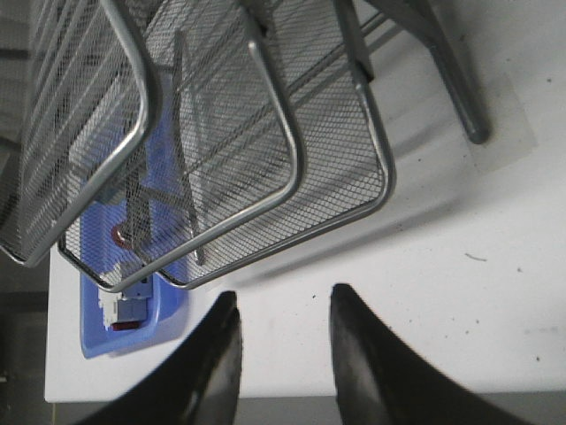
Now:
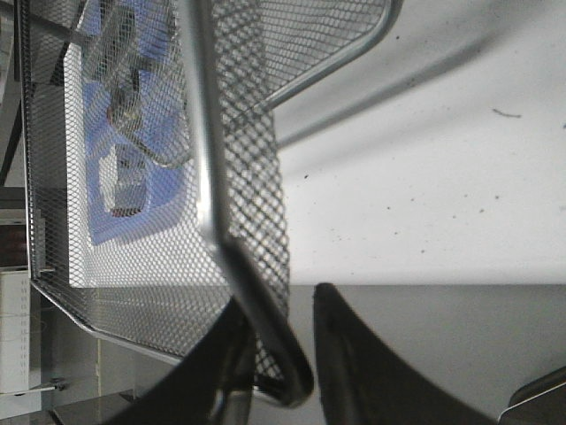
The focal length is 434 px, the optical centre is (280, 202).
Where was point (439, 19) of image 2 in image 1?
[417, 183]
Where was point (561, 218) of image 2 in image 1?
[526, 339]
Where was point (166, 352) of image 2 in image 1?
out of view
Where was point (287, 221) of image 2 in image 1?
[296, 336]
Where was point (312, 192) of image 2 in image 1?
[321, 310]
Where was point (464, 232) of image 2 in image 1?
[455, 349]
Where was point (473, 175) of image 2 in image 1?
[457, 303]
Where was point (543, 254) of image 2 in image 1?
[517, 368]
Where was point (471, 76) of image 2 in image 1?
[446, 227]
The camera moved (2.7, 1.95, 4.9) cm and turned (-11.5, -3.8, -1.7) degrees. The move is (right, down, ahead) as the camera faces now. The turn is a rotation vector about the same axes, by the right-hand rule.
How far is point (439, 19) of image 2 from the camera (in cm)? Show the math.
In image 1: (417, 183)
Lens distortion: small
With the camera's turn undone = (417, 183) rotated by (11.5, 3.8, 1.7) degrees = (456, 97)
Disparity in y = 97 - 19 = 78 px
Pixels from centre = 97 - 202 = -105 px
Depth = (focal length * move down - pixels from centre * move ahead) / disparity = (434 * 1.95 - (-105) * 4.9) / 78 = (846.3 - (-514.5)) / 78 = 1360.8 / 78 = 17.4 cm
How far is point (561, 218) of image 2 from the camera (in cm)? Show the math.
In image 1: (526, 339)
Lens distortion: small
With the camera's turn undone = (526, 339) rotated by (11.5, 3.8, 1.7) degrees = (551, 259)
Disparity in y = 259 - 218 = 41 px
Pixels from centre = 259 - 202 = 57 px
Depth = (focal length * move down - pixels from centre * move ahead) / disparity = (434 * 1.95 - 57 * 4.9) / 41 = (846.3 - 279.3) / 41 = 567 / 41 = 13.8 cm
